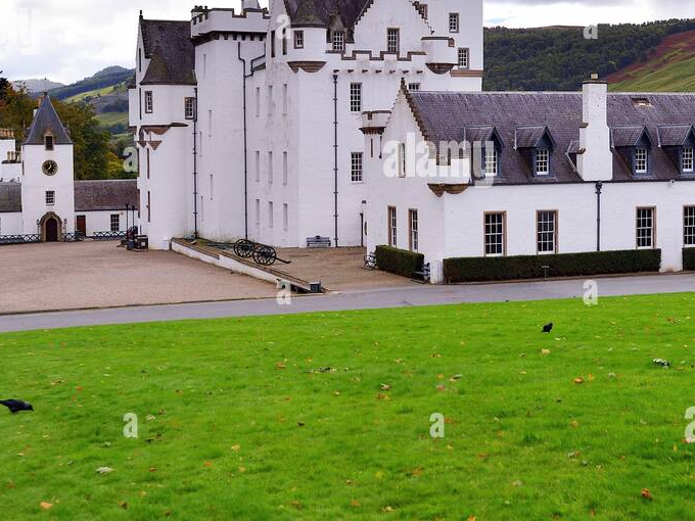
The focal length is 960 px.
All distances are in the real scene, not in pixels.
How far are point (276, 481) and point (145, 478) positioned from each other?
168 cm

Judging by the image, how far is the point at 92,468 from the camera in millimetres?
12393

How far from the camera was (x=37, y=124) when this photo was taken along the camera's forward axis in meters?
77.8

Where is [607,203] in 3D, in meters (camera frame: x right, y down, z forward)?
(11.11, -2.41, 40.18)

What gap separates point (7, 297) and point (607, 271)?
79.0 feet

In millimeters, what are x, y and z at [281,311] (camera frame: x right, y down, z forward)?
(-2023, 1558, 30428)

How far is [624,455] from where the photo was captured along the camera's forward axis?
435 inches

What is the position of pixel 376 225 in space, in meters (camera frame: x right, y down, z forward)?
(1.38, -1.66, 44.92)

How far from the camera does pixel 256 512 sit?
10.4m

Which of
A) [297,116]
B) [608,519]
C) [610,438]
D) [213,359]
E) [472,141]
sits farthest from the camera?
[297,116]

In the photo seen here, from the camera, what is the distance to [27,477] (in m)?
12.2

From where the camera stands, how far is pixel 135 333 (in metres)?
24.6

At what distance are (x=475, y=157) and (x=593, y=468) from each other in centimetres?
2921

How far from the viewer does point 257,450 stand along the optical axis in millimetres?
12532

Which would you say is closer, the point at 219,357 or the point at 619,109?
the point at 219,357

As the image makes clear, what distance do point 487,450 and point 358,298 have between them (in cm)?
2211

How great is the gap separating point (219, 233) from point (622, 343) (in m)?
47.3

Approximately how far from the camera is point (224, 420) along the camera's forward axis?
46.3 ft

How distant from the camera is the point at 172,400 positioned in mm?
15597

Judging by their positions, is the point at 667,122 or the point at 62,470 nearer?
the point at 62,470

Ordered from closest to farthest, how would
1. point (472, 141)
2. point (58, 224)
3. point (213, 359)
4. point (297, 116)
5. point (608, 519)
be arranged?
1. point (608, 519)
2. point (213, 359)
3. point (472, 141)
4. point (297, 116)
5. point (58, 224)

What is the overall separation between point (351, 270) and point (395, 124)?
6.82 metres

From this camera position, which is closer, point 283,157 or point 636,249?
point 636,249
